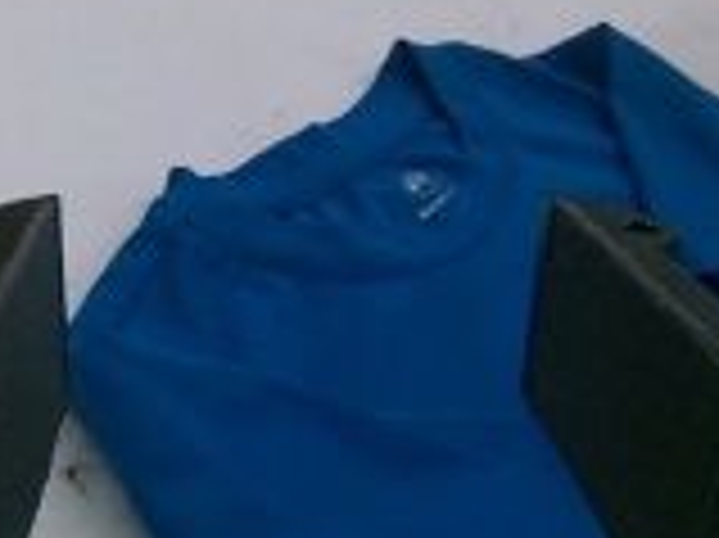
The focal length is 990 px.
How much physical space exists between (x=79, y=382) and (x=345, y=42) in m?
0.21

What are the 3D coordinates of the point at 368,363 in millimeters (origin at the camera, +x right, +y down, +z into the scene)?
(1, 24, 248)

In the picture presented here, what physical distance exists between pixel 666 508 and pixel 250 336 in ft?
0.54

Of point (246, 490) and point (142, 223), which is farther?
point (142, 223)

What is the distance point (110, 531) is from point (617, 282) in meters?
0.14

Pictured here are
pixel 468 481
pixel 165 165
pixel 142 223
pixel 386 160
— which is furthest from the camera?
pixel 386 160

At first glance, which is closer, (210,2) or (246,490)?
(246,490)

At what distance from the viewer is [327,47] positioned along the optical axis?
369 mm

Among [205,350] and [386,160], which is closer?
[205,350]

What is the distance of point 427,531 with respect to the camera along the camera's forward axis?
0.701ft

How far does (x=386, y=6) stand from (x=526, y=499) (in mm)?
240

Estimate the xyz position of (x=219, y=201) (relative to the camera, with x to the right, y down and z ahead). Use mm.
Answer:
(-39, -19, 268)

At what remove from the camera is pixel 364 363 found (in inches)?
9.75

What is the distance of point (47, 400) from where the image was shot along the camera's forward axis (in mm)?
92

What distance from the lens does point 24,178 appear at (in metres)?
0.27

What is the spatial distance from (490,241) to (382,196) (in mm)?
34

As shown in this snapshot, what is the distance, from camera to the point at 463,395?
24.9 cm

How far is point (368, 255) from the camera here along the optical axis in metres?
0.28

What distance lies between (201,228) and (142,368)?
67 mm

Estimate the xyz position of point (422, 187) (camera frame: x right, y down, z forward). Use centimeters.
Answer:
(1.8, -2.5, 30.8)

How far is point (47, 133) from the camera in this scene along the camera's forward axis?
0.29 meters

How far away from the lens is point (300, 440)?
0.22 metres

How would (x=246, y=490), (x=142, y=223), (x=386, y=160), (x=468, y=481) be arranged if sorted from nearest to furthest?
1. (x=246, y=490)
2. (x=468, y=481)
3. (x=142, y=223)
4. (x=386, y=160)
